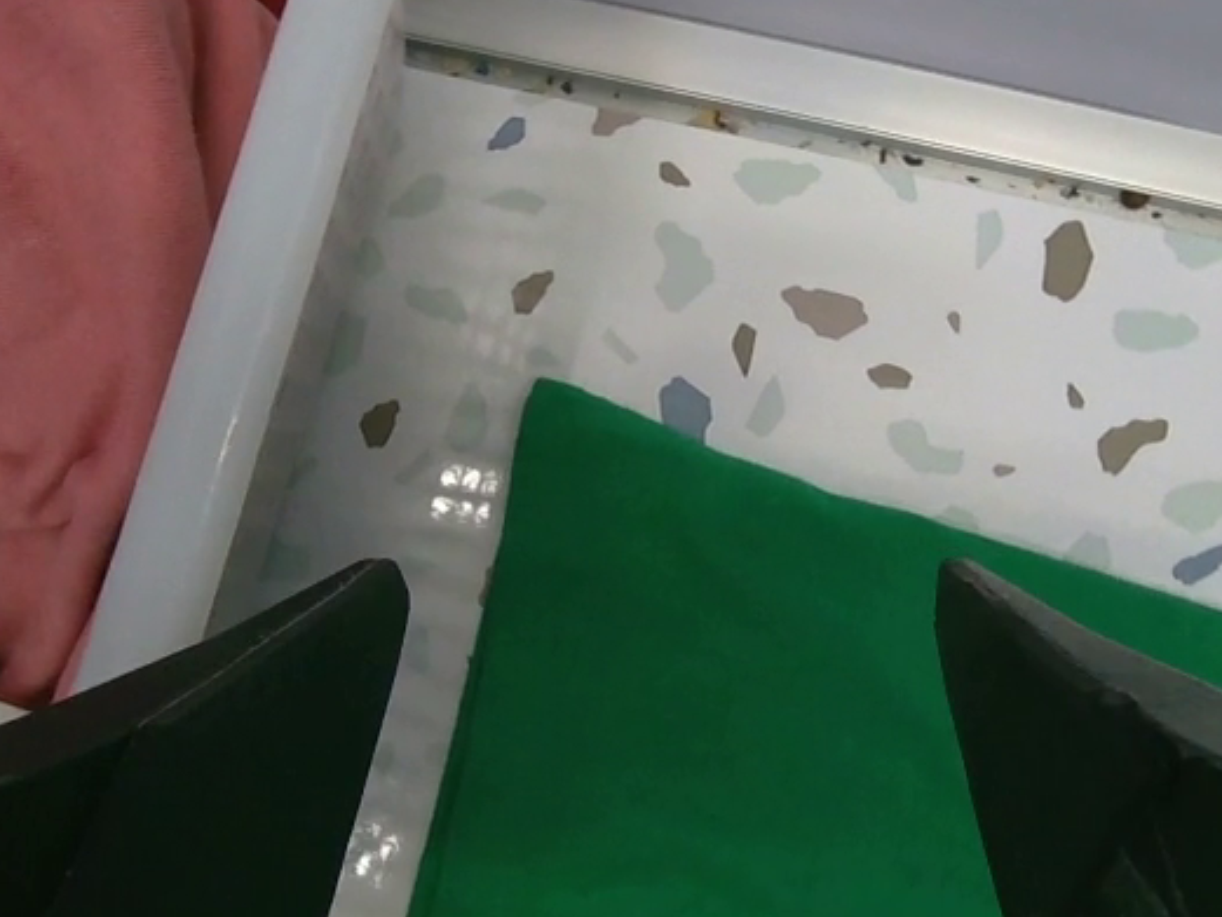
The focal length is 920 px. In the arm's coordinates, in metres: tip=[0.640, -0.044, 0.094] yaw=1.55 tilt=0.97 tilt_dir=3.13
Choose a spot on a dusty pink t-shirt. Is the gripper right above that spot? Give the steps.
Dusty pink t-shirt: at (69, 256)
Going straight down, the gripper lands at: (679, 568)
Gap right in the picture ≈ -0.099 m
Gap up in the picture ≈ 0.052 m
Picture right, in the arm's axes = (cos(yaw), sin(yaw)) = (cos(1.55), sin(1.55)) = (0.021, 1.000)
Picture up, in the arm's axes = (-sin(yaw), cos(yaw)) = (-1.000, 0.021)
Move = gap right × picture right + gap up × picture up = -0.099 × (0.021, 1.000) + 0.052 × (-1.000, 0.021) = (-0.054, -0.098) m
New position = tip + move = (0.640, -0.044) + (-0.054, -0.098) = (0.586, -0.142) m
Length of the move = √((-0.054)² + (-0.098)²) = 0.112 m
Lined up (within 0.02 m)? 0.112 ≥ 0.02, so no
